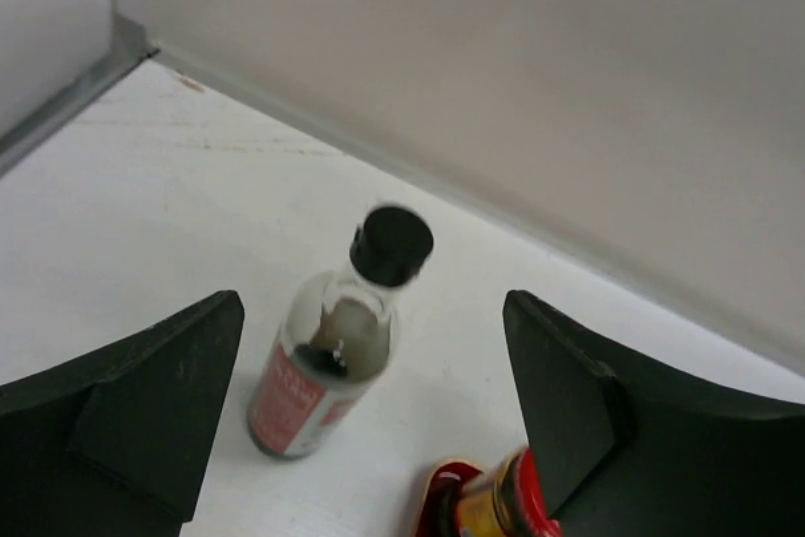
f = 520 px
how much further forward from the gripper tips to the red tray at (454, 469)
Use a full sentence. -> The approach-axis offset between the TCP and the red tray at (454, 469) is 4.1 cm.
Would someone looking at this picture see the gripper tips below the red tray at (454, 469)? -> No.
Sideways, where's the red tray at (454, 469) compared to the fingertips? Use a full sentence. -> Measured sideways from the fingers, the position of the red tray at (454, 469) is 5.9 cm to the right.
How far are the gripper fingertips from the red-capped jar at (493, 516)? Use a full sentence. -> The straight-line distance between the gripper tips and the red-capped jar at (493, 516) is 23.8 cm.
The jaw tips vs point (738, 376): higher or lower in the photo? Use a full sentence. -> In the photo, the jaw tips appear higher than point (738, 376).
